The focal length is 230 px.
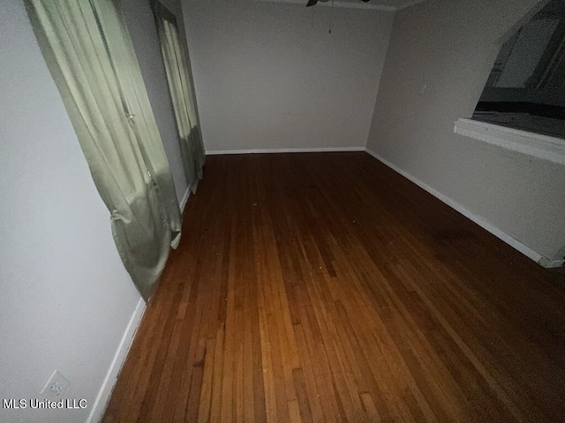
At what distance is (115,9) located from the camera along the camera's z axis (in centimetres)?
116

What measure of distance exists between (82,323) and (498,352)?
217 centimetres

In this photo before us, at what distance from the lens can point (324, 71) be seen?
3777 millimetres

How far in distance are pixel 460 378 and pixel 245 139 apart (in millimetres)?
4021

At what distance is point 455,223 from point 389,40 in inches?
125

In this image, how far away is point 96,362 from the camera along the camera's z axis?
1041mm

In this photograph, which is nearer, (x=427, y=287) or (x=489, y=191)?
(x=427, y=287)

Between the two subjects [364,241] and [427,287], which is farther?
[364,241]

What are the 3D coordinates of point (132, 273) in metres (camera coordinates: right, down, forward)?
(-0.86, 0.36, 1.29)

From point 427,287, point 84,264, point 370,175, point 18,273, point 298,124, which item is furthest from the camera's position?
point 298,124

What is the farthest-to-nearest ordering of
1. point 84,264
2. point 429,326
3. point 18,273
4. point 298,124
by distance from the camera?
point 298,124 → point 429,326 → point 84,264 → point 18,273

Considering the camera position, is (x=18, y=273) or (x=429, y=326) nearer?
(x=18, y=273)

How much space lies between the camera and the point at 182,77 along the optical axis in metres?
2.51

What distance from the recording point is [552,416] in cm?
108

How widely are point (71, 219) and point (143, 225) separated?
41cm

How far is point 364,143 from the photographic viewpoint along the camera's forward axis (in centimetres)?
458

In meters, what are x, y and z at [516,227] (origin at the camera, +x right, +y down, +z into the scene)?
(2.18, 0.15, 2.11)

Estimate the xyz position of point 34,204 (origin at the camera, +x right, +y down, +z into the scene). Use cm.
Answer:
(-81, -2, 74)

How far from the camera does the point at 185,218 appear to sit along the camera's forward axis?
239 cm

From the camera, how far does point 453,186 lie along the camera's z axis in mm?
2717

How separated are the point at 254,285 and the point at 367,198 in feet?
6.29

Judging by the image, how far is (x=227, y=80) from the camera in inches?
142

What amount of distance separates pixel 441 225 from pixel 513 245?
22.8 inches
